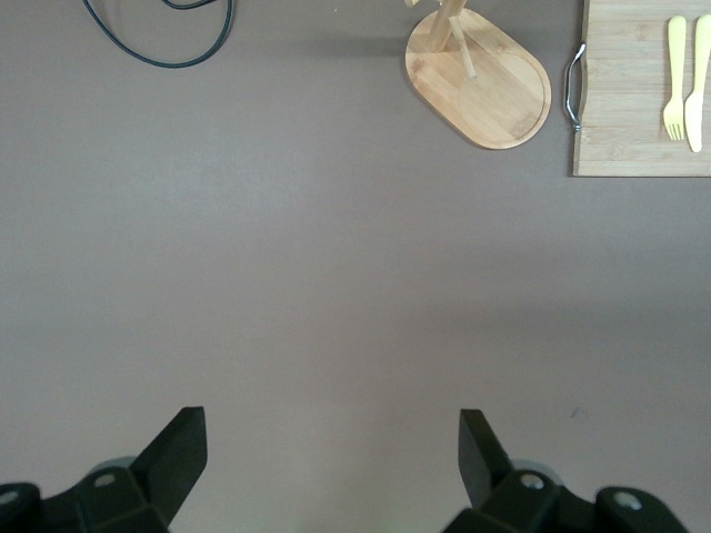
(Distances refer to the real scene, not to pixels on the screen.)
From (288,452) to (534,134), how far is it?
23.65 inches

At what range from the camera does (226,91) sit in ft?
1.979

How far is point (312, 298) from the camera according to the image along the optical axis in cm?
64.1

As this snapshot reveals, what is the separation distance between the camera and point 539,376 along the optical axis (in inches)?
25.72

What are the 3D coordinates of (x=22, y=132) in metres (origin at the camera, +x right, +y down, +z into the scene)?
(-0.482, -0.199, 0.613)

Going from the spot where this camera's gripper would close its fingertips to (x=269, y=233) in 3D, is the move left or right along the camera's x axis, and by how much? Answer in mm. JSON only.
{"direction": "left", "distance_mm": 120}

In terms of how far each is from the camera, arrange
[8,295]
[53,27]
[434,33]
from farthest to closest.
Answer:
[8,295], [53,27], [434,33]

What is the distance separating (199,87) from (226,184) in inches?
5.50

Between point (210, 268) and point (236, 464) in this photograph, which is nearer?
point (210, 268)

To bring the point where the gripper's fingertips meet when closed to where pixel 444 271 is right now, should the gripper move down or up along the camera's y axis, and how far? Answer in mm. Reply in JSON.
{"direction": "up", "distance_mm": 62}

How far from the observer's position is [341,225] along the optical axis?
626 millimetres

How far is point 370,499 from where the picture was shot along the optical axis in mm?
683

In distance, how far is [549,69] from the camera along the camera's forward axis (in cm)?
59.3

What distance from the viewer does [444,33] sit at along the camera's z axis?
1.784ft

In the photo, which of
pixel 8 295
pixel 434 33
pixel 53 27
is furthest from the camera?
pixel 8 295

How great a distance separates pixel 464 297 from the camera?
0.638 metres

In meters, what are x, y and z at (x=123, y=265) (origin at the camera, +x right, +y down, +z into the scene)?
(-0.350, -0.008, 0.637)

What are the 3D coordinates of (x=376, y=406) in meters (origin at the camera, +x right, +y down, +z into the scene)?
(0.026, 0.209, 0.663)

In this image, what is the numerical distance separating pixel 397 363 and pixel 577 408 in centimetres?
28.7

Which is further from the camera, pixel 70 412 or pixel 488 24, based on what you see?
pixel 70 412

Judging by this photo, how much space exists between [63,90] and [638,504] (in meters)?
0.765

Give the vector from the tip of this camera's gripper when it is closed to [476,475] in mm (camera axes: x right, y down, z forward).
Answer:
(45, -1, -36)

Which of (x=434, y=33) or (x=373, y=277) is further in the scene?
(x=373, y=277)

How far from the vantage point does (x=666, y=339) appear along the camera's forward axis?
2.109 ft

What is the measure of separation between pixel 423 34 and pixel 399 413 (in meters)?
0.547

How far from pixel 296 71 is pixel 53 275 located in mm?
469

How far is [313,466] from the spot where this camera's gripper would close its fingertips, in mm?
573
